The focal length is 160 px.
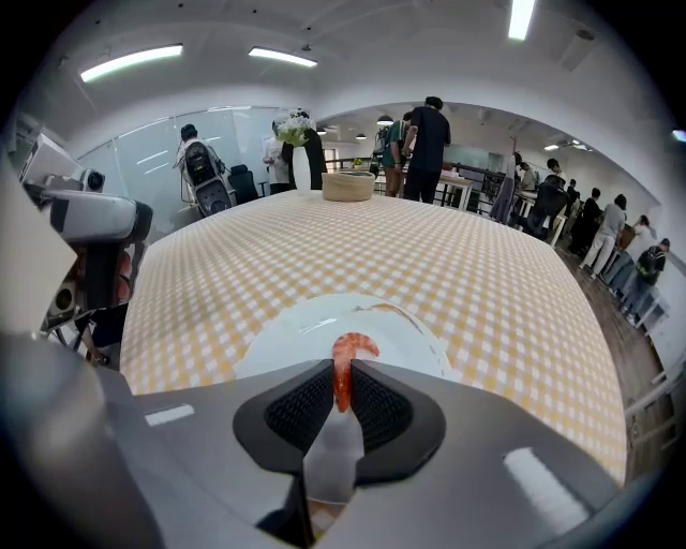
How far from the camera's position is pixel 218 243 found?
1.077ft

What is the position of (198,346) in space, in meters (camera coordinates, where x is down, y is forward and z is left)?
(0.070, 0.123, 0.144)

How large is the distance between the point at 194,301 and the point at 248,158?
378.3 centimetres

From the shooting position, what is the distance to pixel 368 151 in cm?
559.6

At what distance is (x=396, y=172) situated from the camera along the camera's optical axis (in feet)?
5.905

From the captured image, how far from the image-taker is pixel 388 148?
168.9 centimetres

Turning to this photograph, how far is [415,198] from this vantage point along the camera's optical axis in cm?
163.1

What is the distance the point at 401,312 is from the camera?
0.481 ft

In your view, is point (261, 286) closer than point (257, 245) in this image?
Yes

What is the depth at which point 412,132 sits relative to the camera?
1245 mm

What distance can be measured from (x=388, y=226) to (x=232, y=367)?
0.349 m

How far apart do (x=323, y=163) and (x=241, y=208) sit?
1616 mm

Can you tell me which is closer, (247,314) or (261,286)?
(247,314)

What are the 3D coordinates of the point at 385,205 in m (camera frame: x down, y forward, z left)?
(-0.230, 0.484, -0.135)

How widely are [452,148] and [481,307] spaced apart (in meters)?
8.157

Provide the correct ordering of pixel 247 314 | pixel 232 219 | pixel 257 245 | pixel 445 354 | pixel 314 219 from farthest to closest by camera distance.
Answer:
pixel 232 219 > pixel 314 219 > pixel 257 245 > pixel 247 314 > pixel 445 354

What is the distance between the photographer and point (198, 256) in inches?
11.20

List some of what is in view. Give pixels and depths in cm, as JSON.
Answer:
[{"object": "woven basket", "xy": [347, 186], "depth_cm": 48.8}, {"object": "white plate", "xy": [413, 335], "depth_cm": 12.4}]
